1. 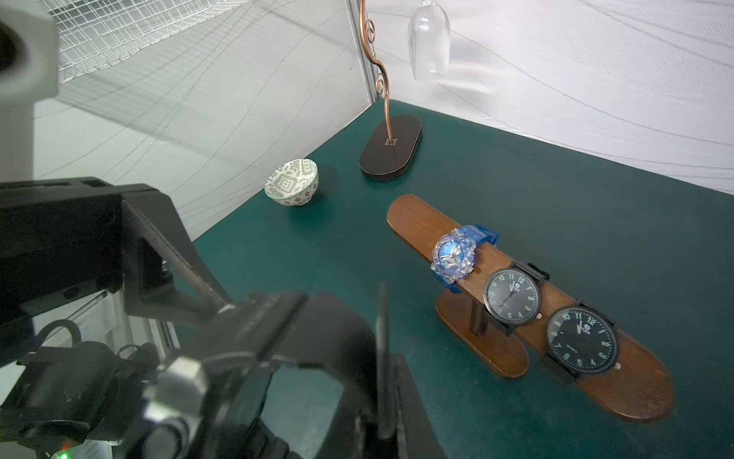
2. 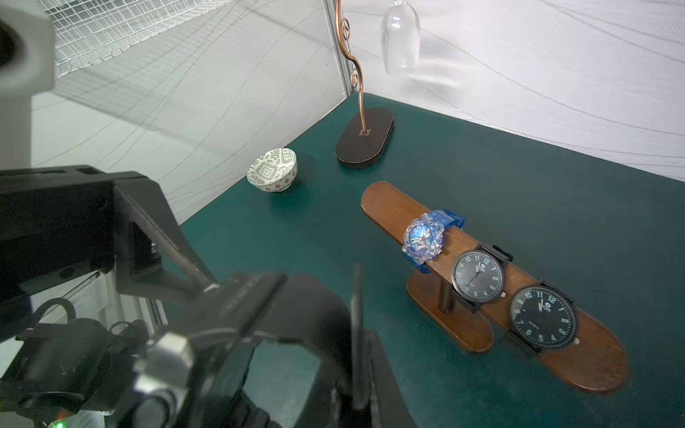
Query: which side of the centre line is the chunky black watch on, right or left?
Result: right
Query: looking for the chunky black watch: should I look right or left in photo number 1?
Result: right
